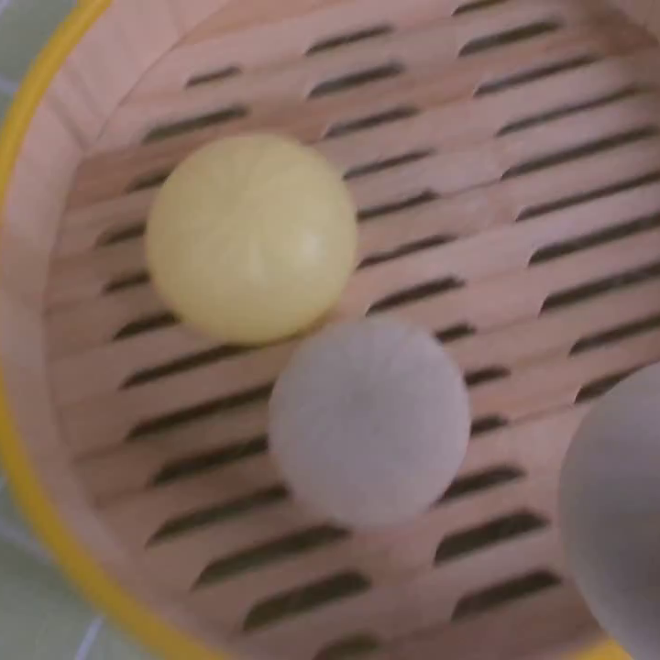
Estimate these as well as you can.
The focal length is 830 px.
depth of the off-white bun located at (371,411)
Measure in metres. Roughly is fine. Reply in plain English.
The off-white bun located at (371,411) has a depth from the camera of 0.20 metres.

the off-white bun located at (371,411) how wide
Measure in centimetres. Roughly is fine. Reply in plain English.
A grasp on the off-white bun located at (371,411) requires a jaw opening of about 5 centimetres.

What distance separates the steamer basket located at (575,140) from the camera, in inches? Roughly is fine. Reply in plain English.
Seen from the camera, the steamer basket located at (575,140) lies at a depth of 10 inches.

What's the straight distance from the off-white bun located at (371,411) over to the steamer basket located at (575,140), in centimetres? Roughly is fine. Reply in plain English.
The vector from the off-white bun located at (371,411) to the steamer basket located at (575,140) has a length of 11 centimetres.

